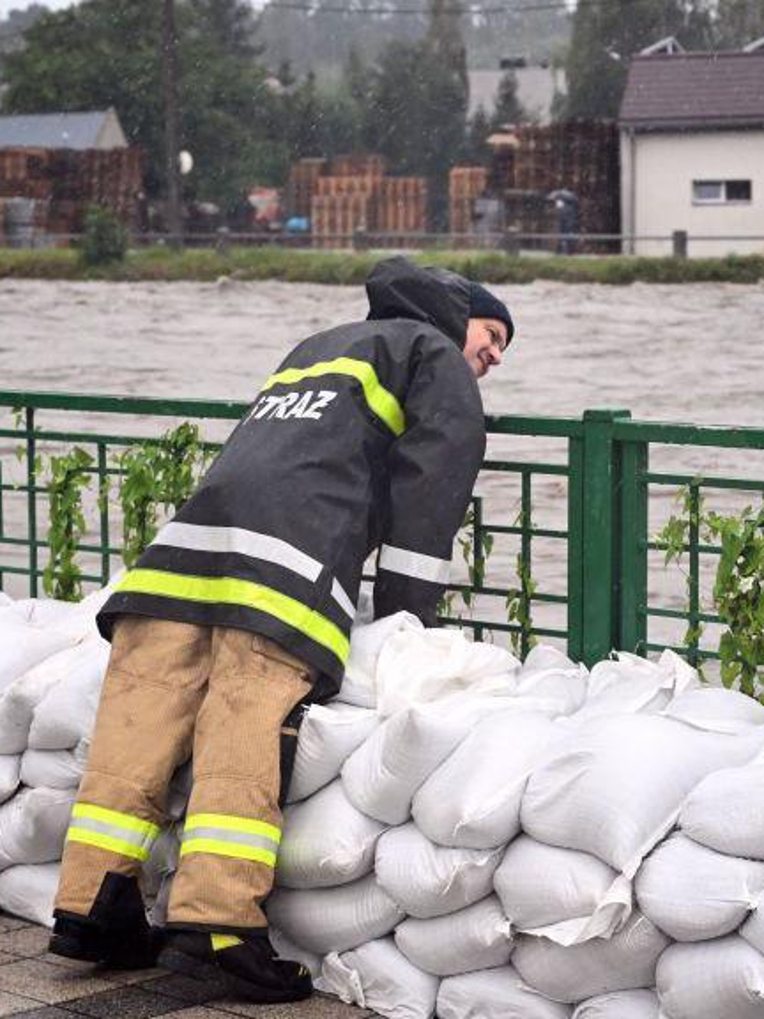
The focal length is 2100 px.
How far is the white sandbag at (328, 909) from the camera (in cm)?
443.4
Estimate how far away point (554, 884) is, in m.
3.980
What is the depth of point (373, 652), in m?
4.664
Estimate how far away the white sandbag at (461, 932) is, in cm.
419.5
